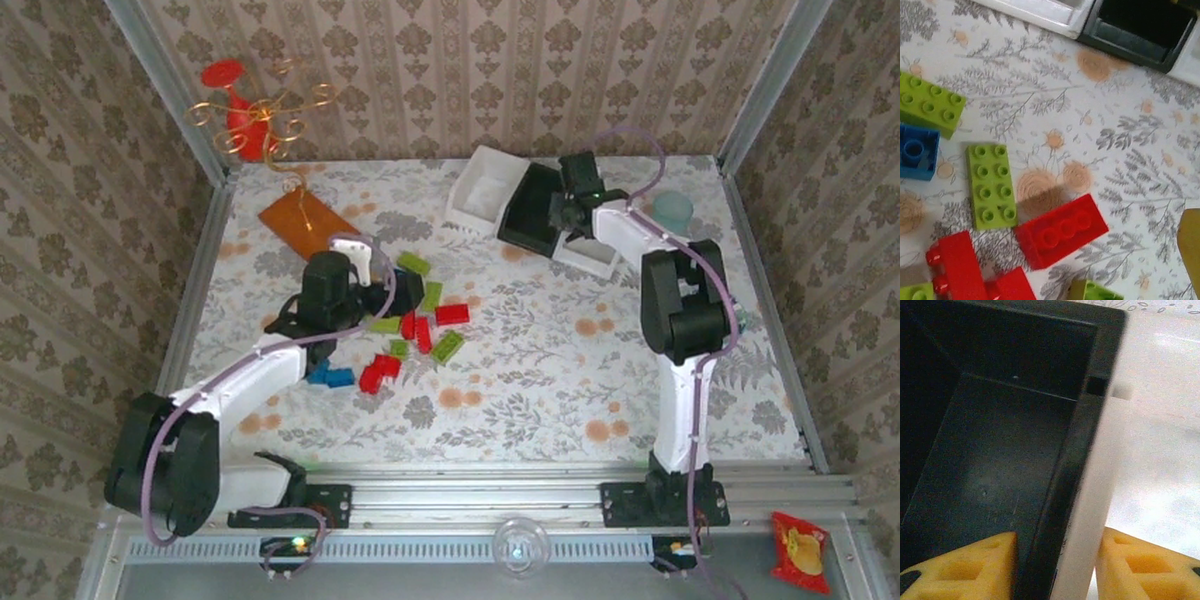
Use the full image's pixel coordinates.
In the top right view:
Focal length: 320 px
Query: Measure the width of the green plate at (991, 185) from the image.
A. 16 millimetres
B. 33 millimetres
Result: B
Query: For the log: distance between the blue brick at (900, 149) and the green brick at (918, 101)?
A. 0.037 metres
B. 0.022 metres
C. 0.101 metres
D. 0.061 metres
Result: A
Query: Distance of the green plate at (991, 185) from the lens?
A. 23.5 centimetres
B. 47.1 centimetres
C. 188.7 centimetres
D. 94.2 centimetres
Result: A
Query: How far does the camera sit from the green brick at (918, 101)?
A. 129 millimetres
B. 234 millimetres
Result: B
